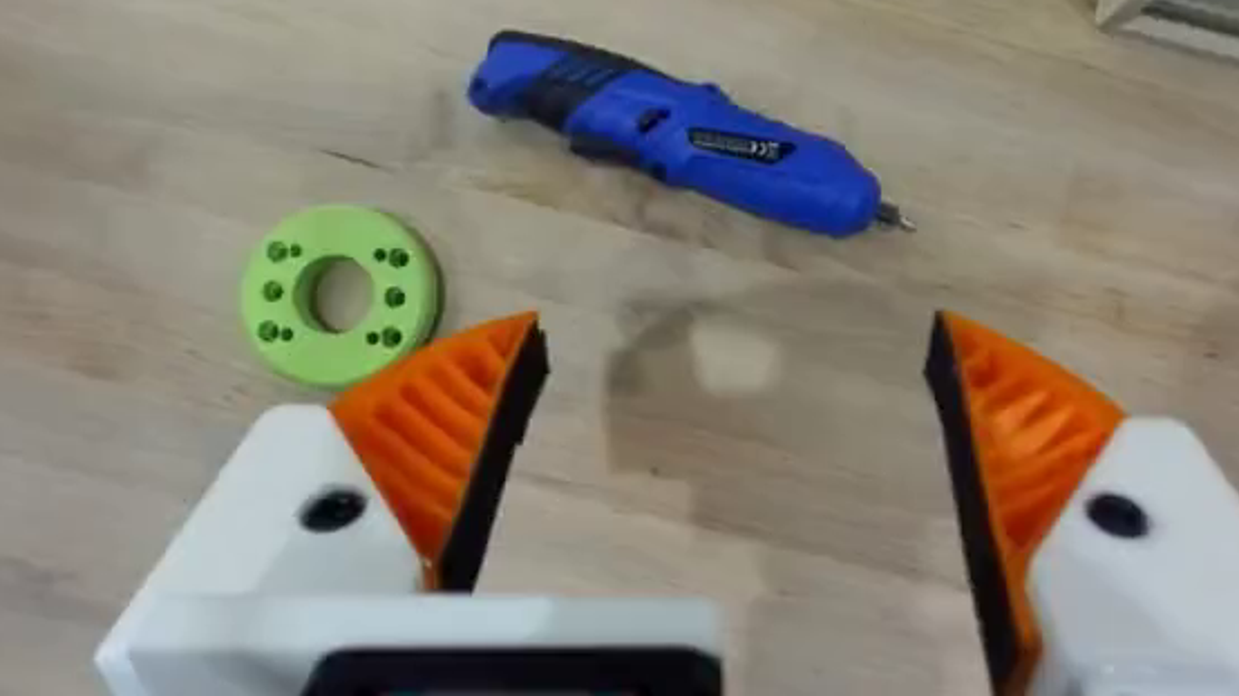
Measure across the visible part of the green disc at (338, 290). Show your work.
Real size ≈ 9.2 cm
Endpoints: (251, 340), (422, 243)
Size in the image = √((422 - 251)² + (340 - 243)²) = 197 px
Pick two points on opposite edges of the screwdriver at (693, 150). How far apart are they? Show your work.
Real size ≈ 4.9 cm
Endpoints: (681, 187), (715, 85)
Size in the image = √((715 - 681)² + (187 - 85)²) = 108 px
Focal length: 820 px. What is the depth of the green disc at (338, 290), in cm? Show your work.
Depth = focal length × real size / size in the image = 820 × 9.2 / 197 = 38.3 cm
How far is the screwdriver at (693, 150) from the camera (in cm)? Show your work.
Depth = focal length × real size / size in the image = 820 × 4.9 / 108 = 37.2 cm
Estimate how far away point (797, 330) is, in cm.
42.2
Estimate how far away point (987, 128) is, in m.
0.433
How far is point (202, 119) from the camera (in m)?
0.417
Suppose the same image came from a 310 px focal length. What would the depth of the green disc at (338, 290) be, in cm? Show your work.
Depth = focal length × real size / size in the image = 310 × 9.2 / 197 = 14.5 cm
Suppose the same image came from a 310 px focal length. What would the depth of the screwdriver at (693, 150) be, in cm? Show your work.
Depth = focal length × real size / size in the image = 310 × 4.9 / 108 = 14.1 cm
